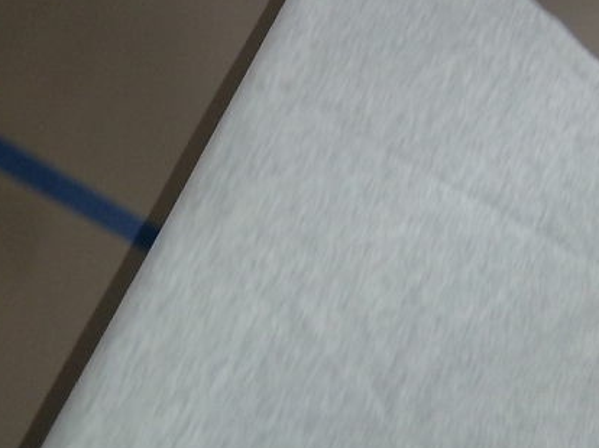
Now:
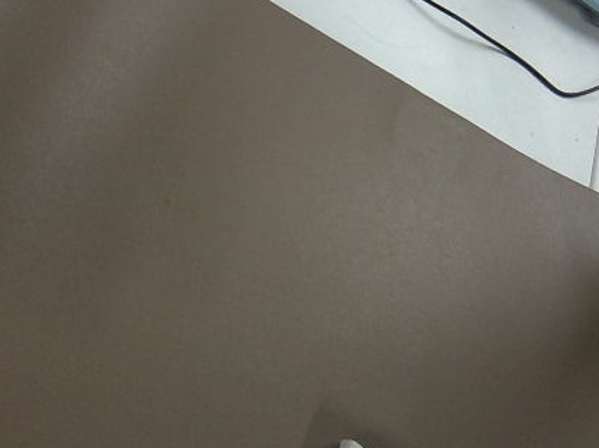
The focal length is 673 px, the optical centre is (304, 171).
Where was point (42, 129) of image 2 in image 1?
out of view
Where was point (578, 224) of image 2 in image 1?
out of view
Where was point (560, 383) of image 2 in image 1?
out of view
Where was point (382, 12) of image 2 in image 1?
out of view
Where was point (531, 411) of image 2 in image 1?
out of view
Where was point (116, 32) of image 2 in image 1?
out of view
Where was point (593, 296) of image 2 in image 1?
out of view
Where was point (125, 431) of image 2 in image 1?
out of view
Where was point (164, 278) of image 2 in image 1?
out of view
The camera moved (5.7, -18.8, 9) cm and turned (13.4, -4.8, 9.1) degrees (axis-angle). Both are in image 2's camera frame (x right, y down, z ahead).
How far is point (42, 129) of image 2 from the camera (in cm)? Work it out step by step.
Same point in image 1: out of view, so can't triangulate
Depth: about 26.0 cm
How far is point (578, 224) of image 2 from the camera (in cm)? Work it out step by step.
Same point in image 1: out of view, so can't triangulate
Depth: about 35.2 cm
